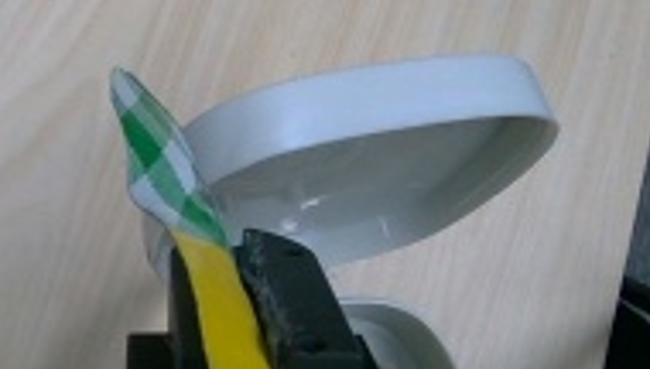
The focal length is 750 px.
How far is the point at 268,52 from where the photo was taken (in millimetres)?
330

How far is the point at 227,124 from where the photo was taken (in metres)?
0.114

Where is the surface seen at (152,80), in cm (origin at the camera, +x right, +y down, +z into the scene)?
(-7.2, -4.4, 30.7)

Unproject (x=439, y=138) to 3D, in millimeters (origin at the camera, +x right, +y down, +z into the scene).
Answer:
(21, -8, 150)

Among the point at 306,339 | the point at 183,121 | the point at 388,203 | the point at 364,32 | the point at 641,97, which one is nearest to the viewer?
the point at 306,339

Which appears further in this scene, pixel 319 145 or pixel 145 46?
pixel 145 46

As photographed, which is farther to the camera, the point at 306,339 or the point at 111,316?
the point at 111,316

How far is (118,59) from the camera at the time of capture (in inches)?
12.05

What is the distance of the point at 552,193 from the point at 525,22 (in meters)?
0.084

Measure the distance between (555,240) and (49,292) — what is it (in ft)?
0.701

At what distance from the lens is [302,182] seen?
0.155 m

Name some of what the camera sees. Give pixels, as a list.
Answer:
- bag (159, 158)
- bowl (378, 152)

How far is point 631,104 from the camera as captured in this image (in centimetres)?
37.9

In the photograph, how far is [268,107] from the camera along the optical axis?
0.116 m

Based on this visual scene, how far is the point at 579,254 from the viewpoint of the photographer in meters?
0.342

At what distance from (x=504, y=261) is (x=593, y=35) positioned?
12.6 centimetres

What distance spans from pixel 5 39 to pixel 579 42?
0.262 m

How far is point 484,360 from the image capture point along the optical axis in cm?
31.1
